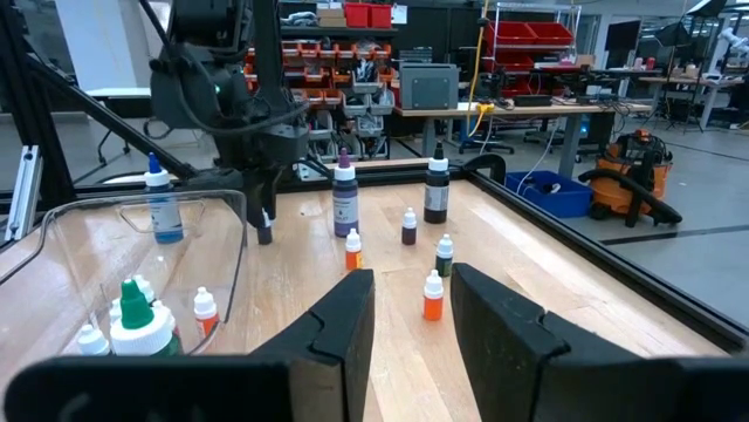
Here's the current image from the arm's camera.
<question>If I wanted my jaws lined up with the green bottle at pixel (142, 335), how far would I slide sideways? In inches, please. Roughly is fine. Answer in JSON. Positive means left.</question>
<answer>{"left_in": 5}</answer>
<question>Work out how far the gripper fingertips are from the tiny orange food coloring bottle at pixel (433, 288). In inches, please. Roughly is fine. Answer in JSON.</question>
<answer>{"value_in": 10}</answer>
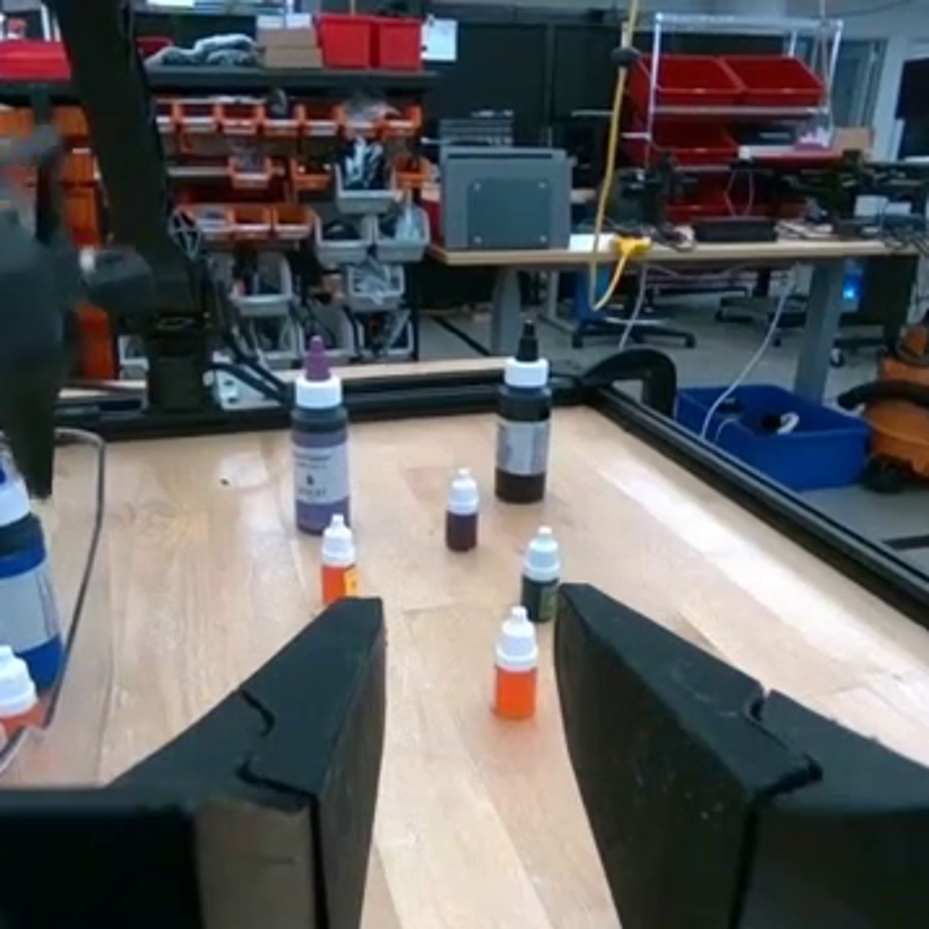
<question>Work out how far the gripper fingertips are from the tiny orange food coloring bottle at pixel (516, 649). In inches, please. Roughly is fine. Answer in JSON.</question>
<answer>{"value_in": 10}</answer>
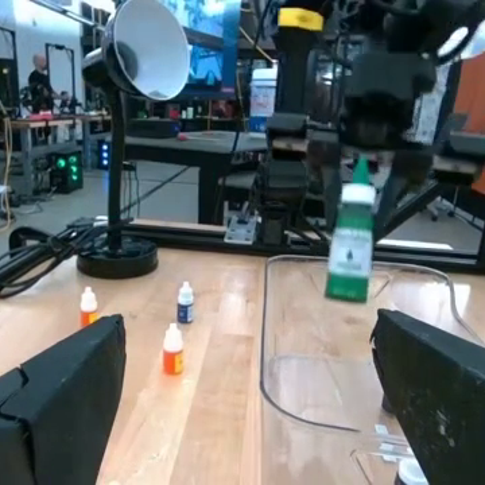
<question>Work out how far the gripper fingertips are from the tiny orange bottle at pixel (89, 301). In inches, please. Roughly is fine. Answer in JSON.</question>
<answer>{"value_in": 16}</answer>
